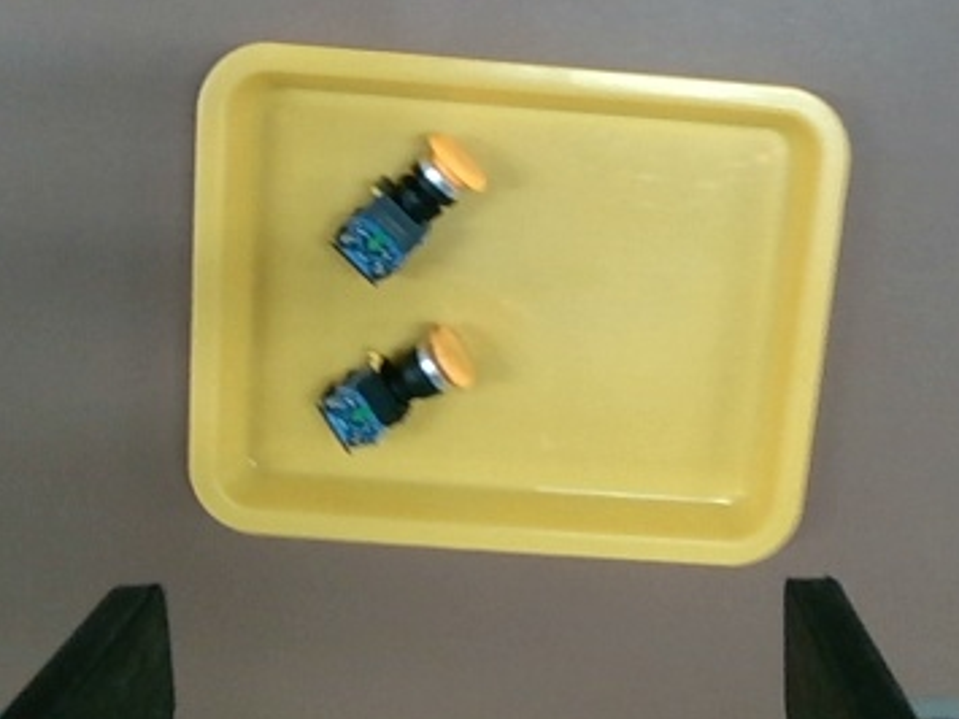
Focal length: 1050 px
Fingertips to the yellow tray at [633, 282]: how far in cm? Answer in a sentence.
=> It measures 41.6 cm.
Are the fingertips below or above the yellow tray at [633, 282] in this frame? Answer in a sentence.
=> The fingertips appear below the yellow tray at [633, 282] in the frame.
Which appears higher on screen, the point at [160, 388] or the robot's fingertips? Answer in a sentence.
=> In the image, the point at [160, 388] appears higher than the robot's fingertips.
